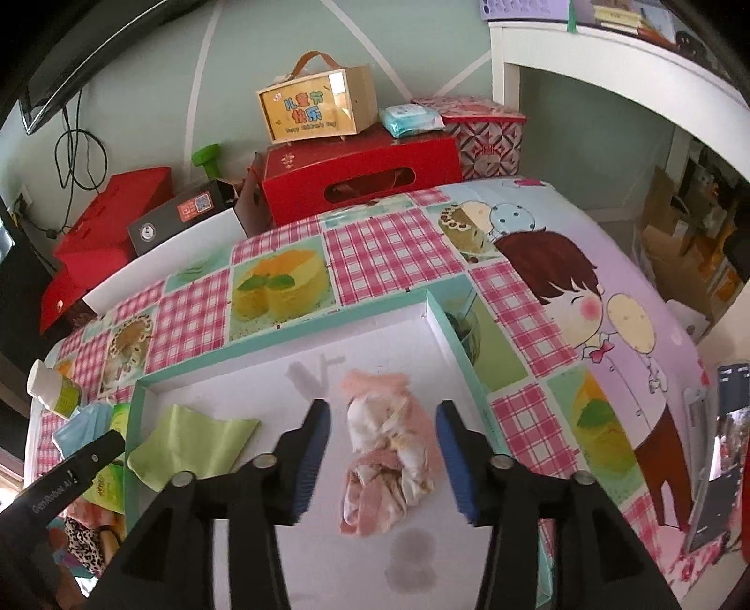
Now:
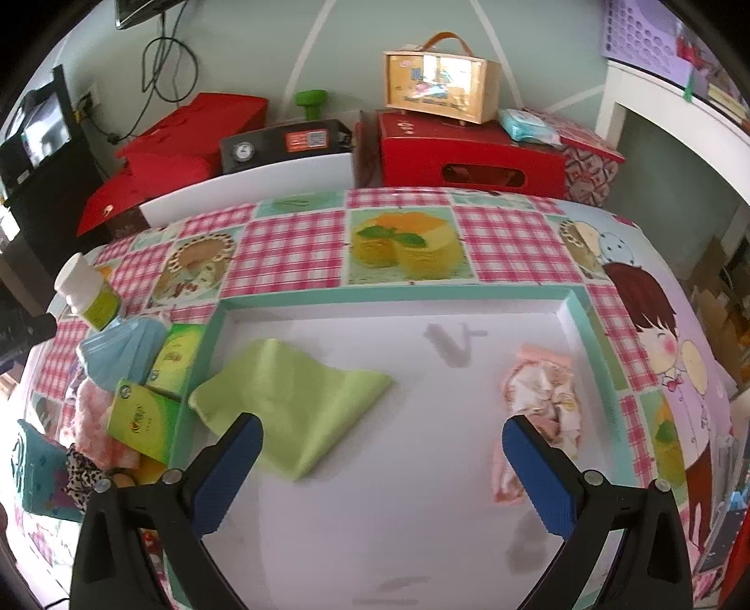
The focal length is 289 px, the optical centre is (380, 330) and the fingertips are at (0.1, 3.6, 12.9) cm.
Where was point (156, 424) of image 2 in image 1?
[112, 486]
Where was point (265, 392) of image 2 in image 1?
[175, 449]
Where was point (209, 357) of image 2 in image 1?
[138, 428]
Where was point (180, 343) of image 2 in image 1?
[120, 420]
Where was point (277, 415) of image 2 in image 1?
[184, 466]
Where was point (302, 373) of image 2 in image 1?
[196, 429]
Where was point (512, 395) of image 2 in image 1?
[350, 430]
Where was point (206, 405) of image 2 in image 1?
[138, 466]
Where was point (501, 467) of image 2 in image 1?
[343, 499]
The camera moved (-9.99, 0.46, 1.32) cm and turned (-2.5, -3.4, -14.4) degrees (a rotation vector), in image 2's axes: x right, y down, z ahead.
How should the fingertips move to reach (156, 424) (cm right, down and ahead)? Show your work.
Match in image 1: (112, 486)
Lens distortion: too large to triangulate
Depth by eye: about 14.8 cm
Right of the camera: about -15.6 cm
Down from the camera: about 6.5 cm
From the fingertips = (right, down, depth) - fingertips = (-15.6, 6.5, 14.8) - (0.1, 3.6, 12.9) = (-15.7, 2.9, 1.9) cm
Between the fingers? no
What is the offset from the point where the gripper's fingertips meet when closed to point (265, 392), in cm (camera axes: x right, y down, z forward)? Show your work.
Match in image 1: (175, 449)
Lens distortion: too large to triangulate
Depth by eye: about 18.1 cm
Right of the camera: about -7.8 cm
Down from the camera: about 4.2 cm
From the fingertips = (right, down, depth) - fingertips = (-7.8, 4.2, 18.1) - (0.1, 3.6, 12.9) = (-7.9, 0.6, 5.2) cm
Between the fingers? no
